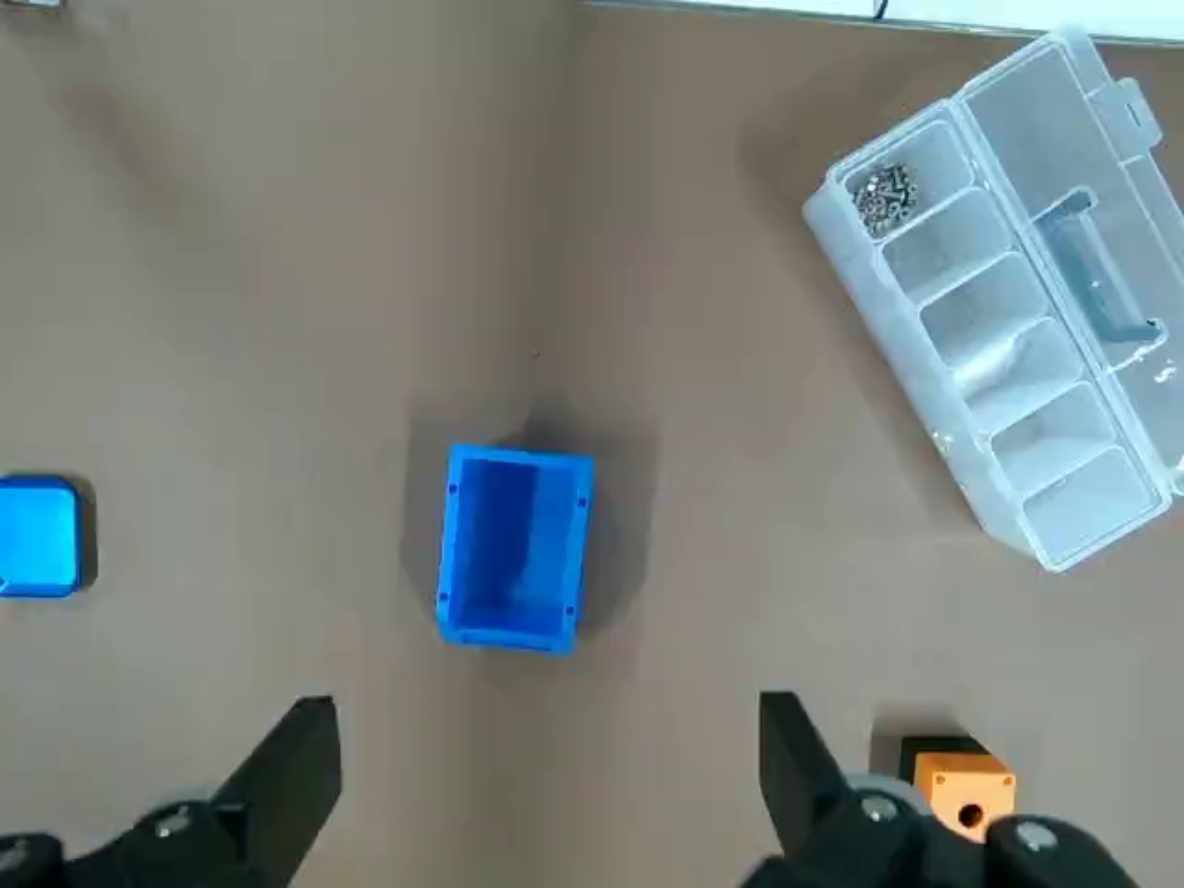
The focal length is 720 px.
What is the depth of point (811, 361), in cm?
63.0
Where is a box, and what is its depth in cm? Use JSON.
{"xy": [517, 546], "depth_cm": 64.5}
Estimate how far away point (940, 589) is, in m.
0.65
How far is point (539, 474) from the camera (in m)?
0.64
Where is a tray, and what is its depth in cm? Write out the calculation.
Location: (39, 535)
Edge pixels: (42, 476), (42, 596)
Apparent span = 596 - 476 = 120 px
Real span ≈ 10.9 cm
Depth = focal length × real span / apparent span = 720 × 10.9 / 120 = 65.4 cm
